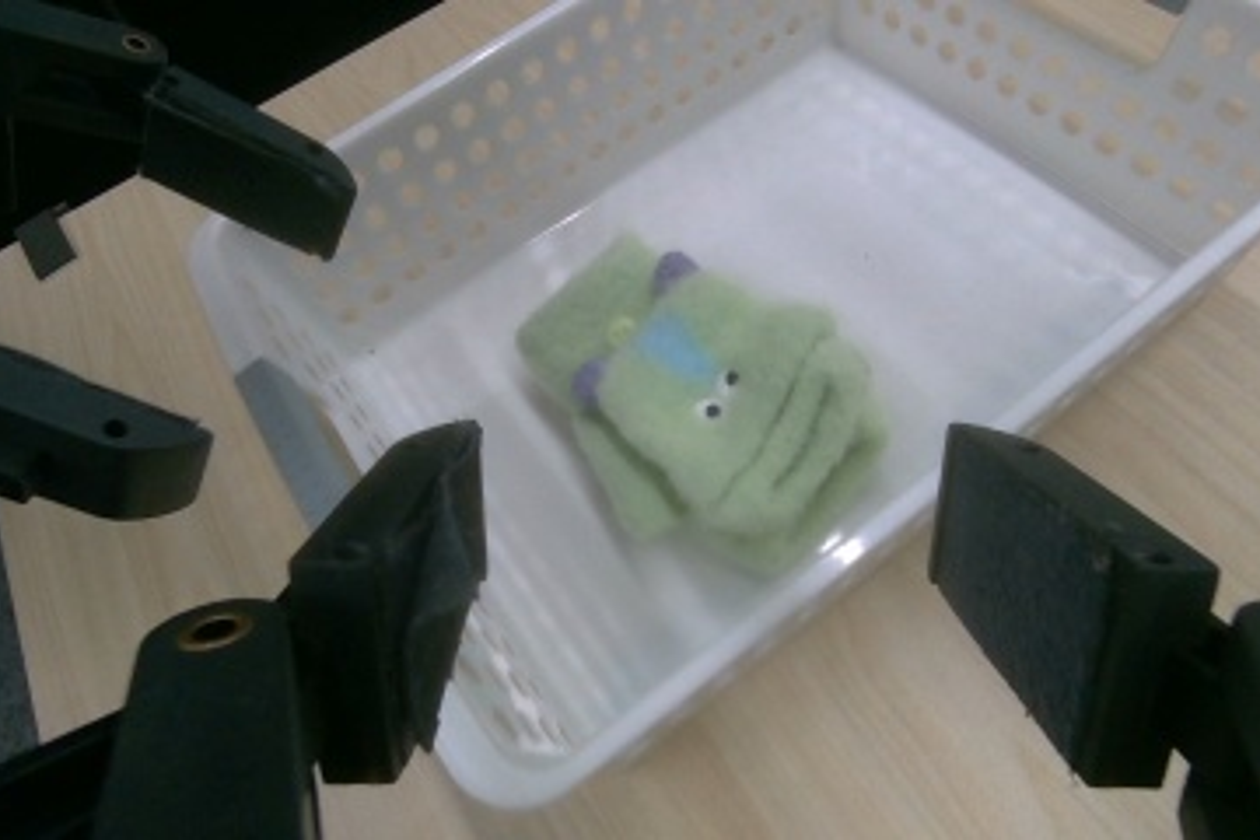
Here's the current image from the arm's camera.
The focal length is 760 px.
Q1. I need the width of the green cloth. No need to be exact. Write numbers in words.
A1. twelve centimetres

